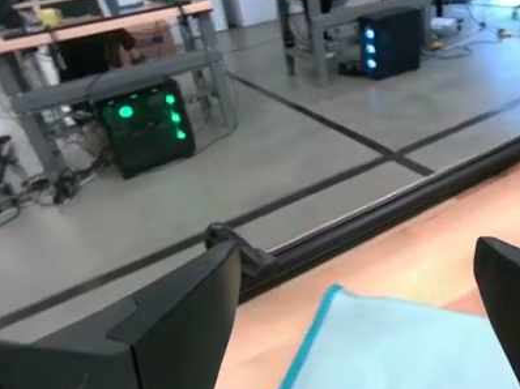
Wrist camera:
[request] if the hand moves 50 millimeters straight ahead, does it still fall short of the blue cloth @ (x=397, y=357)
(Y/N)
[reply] Y
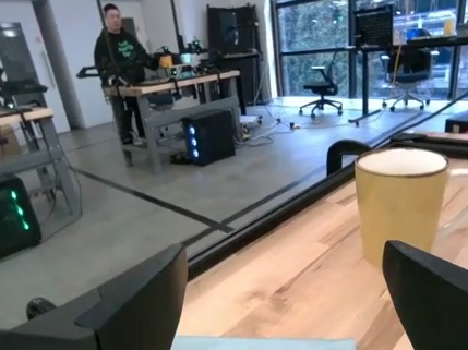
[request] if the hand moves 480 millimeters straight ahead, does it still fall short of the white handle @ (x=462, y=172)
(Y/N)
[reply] N
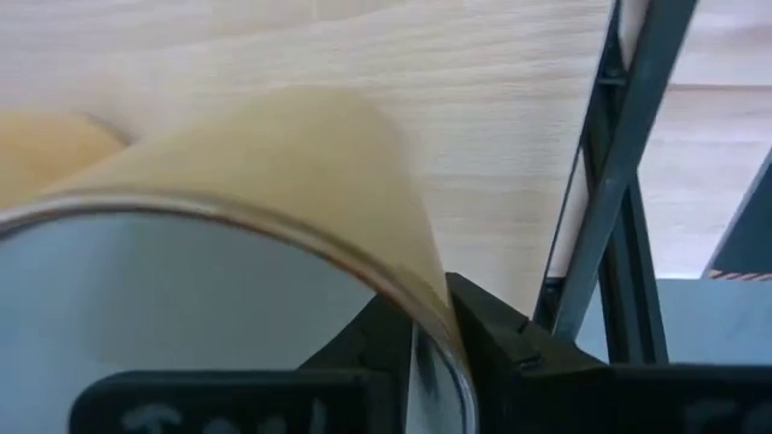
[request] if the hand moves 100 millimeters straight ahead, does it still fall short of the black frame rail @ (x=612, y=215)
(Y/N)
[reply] N
